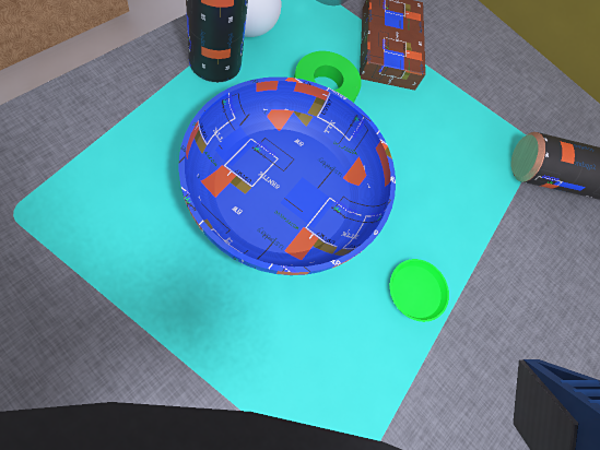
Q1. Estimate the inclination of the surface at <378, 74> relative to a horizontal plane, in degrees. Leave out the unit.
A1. 90

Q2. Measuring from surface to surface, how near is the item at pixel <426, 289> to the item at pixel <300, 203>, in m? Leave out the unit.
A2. 0.043

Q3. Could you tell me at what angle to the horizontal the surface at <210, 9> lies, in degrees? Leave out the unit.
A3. 90

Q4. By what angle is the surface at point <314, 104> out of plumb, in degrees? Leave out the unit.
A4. 23

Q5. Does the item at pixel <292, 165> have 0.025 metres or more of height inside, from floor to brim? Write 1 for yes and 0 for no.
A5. 1

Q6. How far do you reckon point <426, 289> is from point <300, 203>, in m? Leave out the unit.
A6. 0.140

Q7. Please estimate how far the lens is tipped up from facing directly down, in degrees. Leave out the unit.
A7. 23

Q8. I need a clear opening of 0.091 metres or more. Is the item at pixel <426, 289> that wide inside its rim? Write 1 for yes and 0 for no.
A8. 0

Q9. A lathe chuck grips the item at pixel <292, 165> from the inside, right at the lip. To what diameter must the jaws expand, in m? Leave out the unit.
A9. 0.175

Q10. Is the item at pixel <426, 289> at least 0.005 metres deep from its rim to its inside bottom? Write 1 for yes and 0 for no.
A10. 1

